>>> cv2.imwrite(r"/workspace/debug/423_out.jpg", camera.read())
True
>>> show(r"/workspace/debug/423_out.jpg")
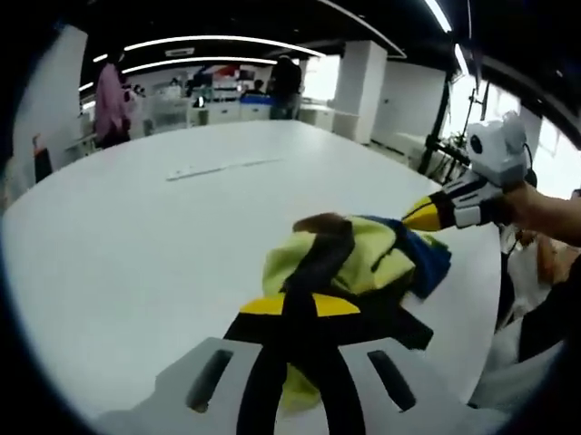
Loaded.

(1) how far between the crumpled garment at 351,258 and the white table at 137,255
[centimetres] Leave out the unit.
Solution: 24.7
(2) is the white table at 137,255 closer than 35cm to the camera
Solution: Yes.
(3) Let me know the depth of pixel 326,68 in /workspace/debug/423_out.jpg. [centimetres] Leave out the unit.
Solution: 411.3
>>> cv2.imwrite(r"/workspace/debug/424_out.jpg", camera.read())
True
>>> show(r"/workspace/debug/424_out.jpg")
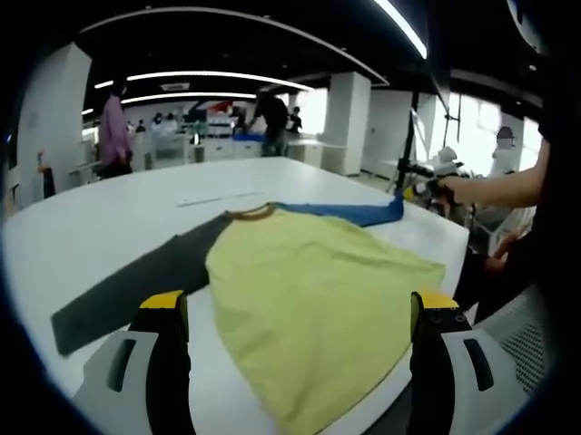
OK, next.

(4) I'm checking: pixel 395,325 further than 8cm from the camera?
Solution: Yes.
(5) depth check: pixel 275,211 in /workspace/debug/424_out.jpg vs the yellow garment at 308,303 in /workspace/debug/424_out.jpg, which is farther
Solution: pixel 275,211 in /workspace/debug/424_out.jpg
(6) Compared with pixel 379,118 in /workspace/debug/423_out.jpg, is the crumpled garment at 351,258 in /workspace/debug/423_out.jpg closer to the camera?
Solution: Yes.
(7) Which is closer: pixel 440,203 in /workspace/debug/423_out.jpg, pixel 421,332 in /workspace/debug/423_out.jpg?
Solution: pixel 421,332 in /workspace/debug/423_out.jpg
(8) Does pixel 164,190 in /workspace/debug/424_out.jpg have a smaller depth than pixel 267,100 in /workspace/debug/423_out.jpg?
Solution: Yes.
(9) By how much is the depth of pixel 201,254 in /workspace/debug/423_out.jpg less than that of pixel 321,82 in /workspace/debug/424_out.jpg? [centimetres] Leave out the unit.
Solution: 442.4
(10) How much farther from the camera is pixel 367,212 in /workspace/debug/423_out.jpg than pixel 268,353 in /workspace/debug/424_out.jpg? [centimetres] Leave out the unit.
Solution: 16.3
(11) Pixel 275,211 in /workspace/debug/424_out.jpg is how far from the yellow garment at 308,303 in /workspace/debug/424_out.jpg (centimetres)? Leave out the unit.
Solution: 26.6
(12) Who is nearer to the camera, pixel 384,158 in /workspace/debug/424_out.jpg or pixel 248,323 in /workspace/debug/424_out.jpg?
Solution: pixel 248,323 in /workspace/debug/424_out.jpg
